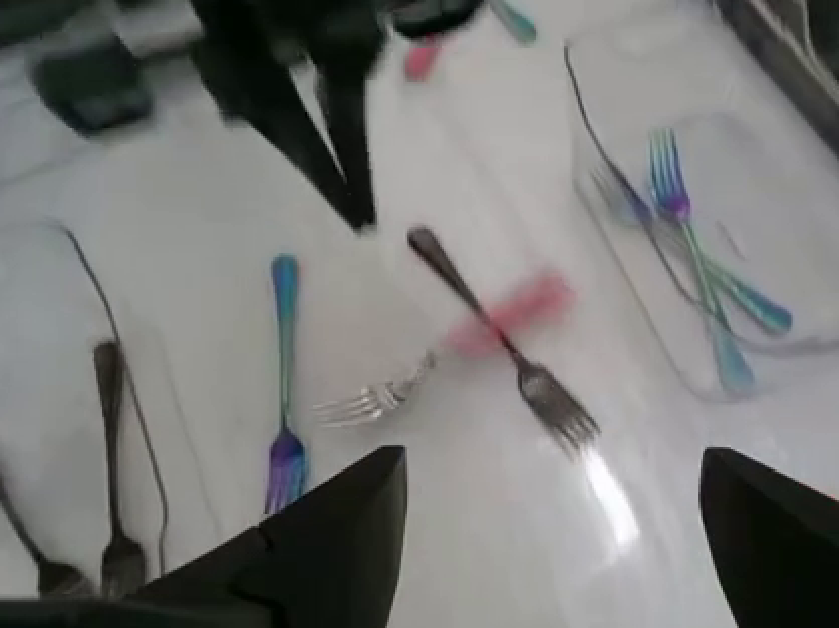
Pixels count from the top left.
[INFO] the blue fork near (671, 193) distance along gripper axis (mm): 416
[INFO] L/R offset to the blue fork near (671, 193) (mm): right 121
